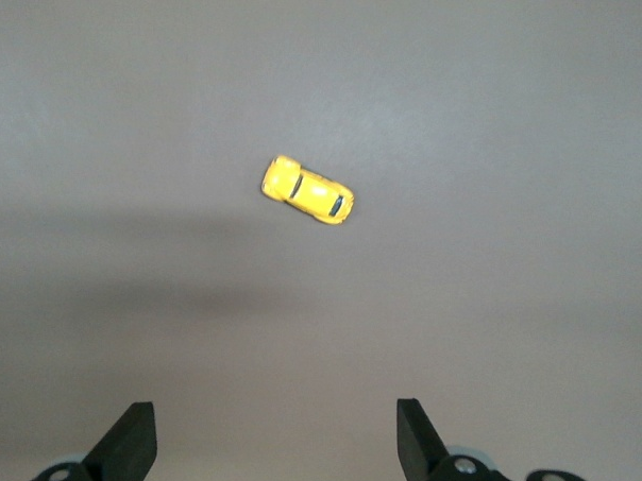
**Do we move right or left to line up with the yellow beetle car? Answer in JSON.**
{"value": "right"}

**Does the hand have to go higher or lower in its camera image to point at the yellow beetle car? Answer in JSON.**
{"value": "up"}

